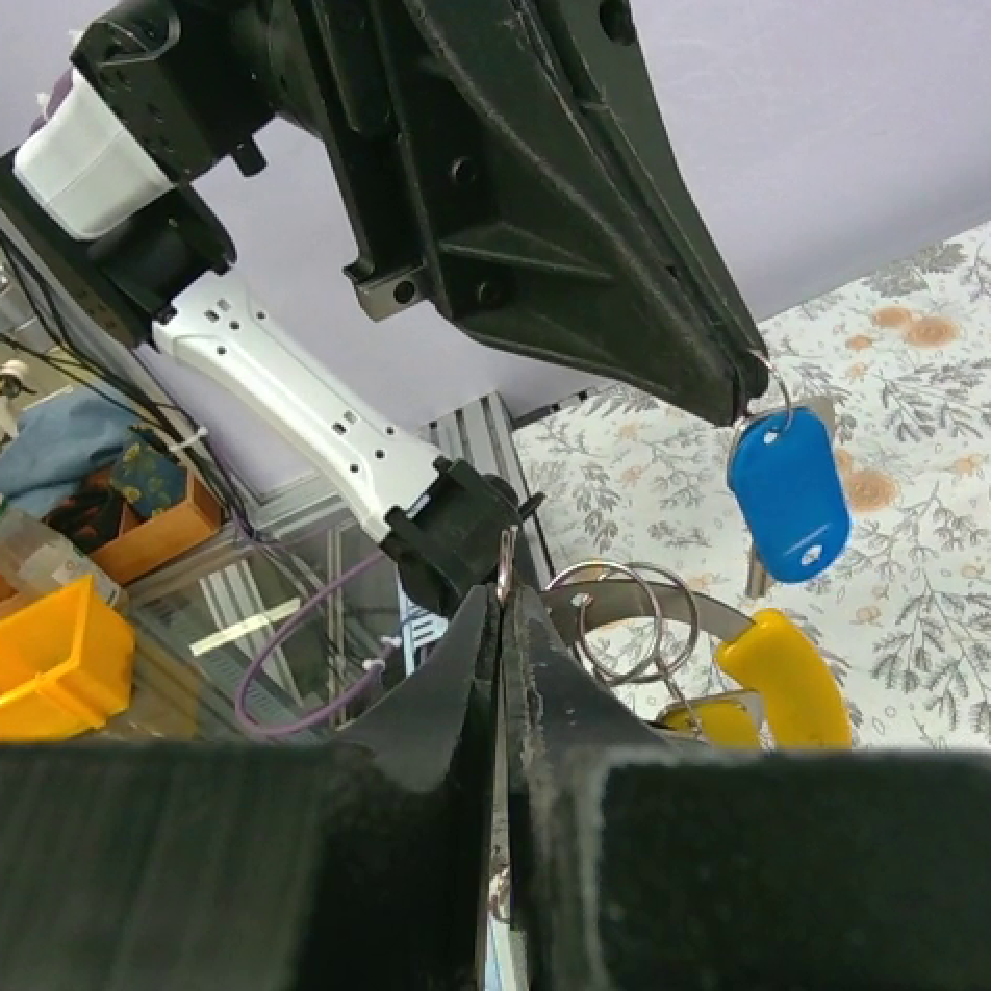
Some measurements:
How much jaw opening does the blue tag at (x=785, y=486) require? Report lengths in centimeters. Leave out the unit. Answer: 2.0
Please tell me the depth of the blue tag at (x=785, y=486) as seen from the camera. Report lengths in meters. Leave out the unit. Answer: 0.163
